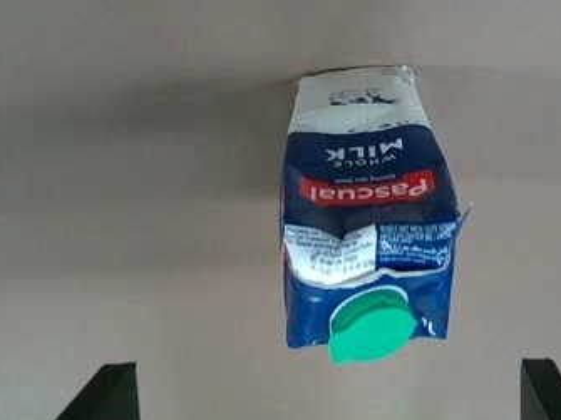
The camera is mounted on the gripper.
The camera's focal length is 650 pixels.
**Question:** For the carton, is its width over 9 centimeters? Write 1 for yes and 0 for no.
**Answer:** 0

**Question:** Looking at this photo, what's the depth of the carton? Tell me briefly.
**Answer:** From the viewpoint of this photo, the carton is 24.7 centimeters away.

